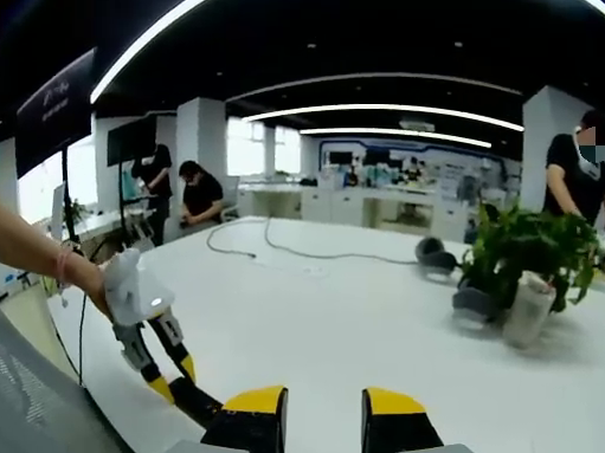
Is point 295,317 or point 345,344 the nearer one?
point 345,344

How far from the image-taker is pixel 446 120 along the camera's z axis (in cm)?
461.2

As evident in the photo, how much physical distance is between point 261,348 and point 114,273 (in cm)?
26.5

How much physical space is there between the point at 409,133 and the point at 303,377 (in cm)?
579.8

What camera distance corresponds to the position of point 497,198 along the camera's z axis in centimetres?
244.8

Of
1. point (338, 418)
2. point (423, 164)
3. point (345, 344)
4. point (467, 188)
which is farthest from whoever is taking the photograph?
point (423, 164)

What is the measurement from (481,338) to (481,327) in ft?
0.14

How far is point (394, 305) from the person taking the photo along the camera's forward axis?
1.606 ft

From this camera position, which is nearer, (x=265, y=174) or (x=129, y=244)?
(x=129, y=244)

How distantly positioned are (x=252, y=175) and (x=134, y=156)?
3.78 meters

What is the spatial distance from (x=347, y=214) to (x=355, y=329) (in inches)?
97.01

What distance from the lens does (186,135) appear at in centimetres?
373.6

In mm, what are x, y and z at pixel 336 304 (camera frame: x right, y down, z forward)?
(71, 163, 503)

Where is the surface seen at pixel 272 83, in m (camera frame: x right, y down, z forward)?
(-0.508, -2.346, 3.576)

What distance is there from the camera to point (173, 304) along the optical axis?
0.50 meters

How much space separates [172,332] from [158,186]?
255.8 cm

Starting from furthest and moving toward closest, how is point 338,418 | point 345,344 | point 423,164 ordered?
point 423,164
point 345,344
point 338,418

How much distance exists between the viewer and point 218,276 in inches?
25.48

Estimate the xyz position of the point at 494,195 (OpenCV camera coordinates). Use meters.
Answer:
(2.372, -0.503, 2.472)

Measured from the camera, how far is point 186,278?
2.071 ft

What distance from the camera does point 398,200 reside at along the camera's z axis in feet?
8.93

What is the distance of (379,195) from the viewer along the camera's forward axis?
9.178 feet
